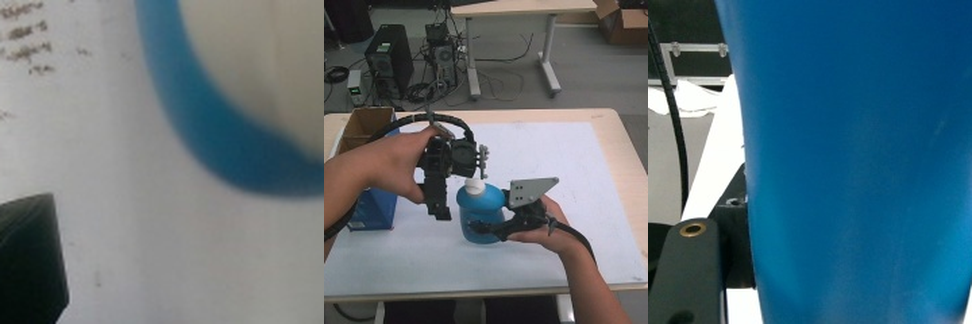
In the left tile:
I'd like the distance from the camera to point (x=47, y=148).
12.2 in
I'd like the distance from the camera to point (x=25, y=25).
11.6 in
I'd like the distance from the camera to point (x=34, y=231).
3.5 in
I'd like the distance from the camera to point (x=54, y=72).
11.7 in
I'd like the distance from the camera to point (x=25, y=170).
12.4 in
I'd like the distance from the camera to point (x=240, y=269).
12.0 in
